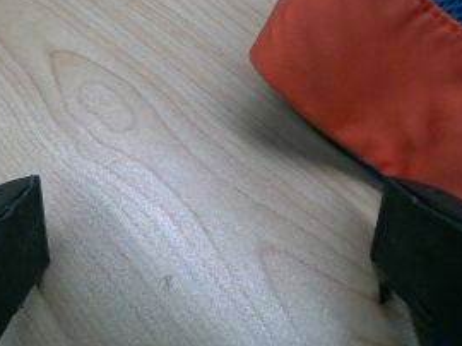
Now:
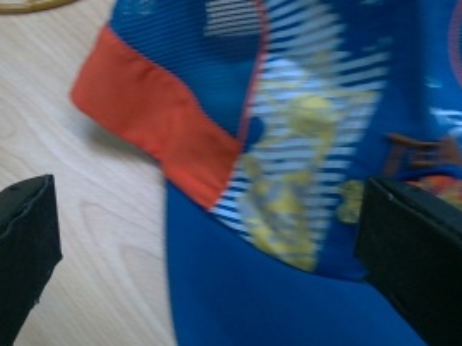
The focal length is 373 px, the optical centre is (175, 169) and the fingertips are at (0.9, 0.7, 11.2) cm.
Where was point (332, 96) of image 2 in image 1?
out of view
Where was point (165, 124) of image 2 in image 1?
[420, 115]
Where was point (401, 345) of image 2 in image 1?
out of view
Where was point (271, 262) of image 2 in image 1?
out of view
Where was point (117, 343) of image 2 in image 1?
out of view
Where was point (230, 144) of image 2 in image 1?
out of view
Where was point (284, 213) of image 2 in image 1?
out of view
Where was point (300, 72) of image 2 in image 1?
out of view
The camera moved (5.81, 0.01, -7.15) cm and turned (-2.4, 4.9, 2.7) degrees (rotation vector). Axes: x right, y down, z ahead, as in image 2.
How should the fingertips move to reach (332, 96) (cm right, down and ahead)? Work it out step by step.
Match in image 1: out of view, so can't triangulate
Depth ~ 11.9 cm
Right of the camera = (x - centre x) * depth / focal length = (332 - 175) * 11.9 / 373 = 5.0 cm
Down from the camera = (y - centre y) * depth / focal length = (96 - 169) * 11.9 / 373 = -2.3 cm
Offset = (right, down, depth) - fingertips = (5.0, -2.3, 11.9) - (0.9, 0.7, 11.2) = (4.1, -3.0, 0.7) cm
Between the fingers? no
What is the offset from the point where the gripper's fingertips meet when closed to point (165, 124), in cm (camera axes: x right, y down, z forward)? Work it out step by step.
Match in image 1: (420, 115)
Lens distortion: small
With the camera's turn undone = (420, 115) rotated by (2.4, -4.9, -2.7) degrees = (375, 92)
Disparity in x = 375 - 165 = 210 px
Pixels from centre = 375 - 175 = 200 px
Depth = (focal length * move right - pixels from centre * move ahead) / disparity = (373 * 5.81 - 200 * (-7.15)) / 210 = (2167.13 - (-1430)) / 210 = 3597.13 / 210 = 17.1 cm
Right of the camera = (x - centre x) * depth / focal length = (165 - 175) * 17.1 / 373 = -0.5 cm
Down from the camera = (y - centre y) * depth / focal length = (124 - 169) * 17.1 / 373 = -2.1 cm
Offset = (right, down, depth) - fingertips = (-0.5, -2.1, 17.1) - (0.9, 0.7, 11.2) = (-1.4, -2.8, 5.9) cm
Between the fingers? no
